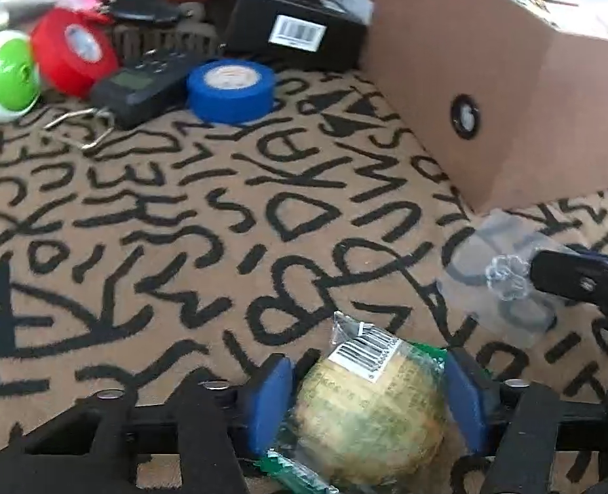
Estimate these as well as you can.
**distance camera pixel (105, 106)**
0.282 m.

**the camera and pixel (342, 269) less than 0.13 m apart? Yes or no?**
No.

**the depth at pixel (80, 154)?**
0.259 m.

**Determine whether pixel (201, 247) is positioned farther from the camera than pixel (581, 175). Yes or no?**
No.

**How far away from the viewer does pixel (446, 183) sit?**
0.282 m.

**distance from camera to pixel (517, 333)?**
0.204 m.

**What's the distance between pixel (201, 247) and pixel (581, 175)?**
0.232 m.

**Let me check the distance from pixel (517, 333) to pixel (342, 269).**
0.085 m.

